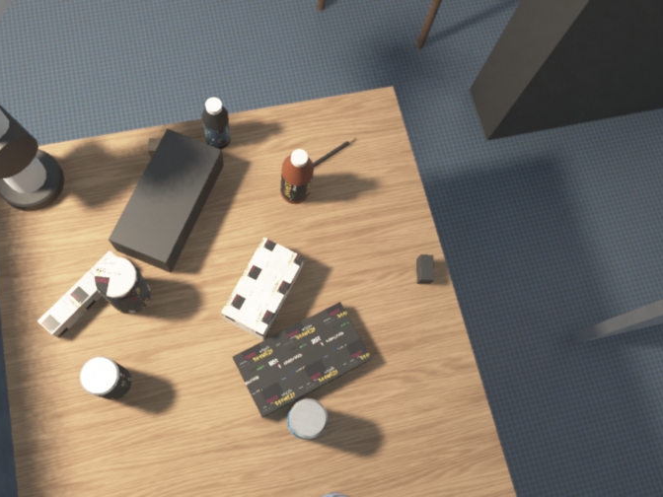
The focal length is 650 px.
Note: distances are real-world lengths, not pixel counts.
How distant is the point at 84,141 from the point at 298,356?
2.101 ft

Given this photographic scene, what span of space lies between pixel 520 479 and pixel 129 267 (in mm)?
1355

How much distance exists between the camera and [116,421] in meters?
1.190

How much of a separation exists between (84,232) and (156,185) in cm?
18.3

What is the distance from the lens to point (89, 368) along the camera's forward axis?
1096mm

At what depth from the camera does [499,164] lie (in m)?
2.211

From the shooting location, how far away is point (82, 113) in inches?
83.01

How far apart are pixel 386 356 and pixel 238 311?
307 millimetres

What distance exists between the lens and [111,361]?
43.52 inches

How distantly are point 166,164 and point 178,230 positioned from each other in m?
0.141

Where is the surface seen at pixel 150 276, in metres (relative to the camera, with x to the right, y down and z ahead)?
(-0.361, 0.056, 1.277)

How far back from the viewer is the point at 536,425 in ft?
6.431

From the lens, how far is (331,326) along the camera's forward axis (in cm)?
124.9

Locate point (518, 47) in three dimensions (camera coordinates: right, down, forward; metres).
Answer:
(0.542, -0.584, 1.900)

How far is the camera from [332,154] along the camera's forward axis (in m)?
1.390

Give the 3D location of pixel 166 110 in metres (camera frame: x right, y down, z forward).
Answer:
(-0.552, -0.459, 2.143)

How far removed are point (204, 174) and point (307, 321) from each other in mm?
355

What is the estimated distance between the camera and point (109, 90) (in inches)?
84.40
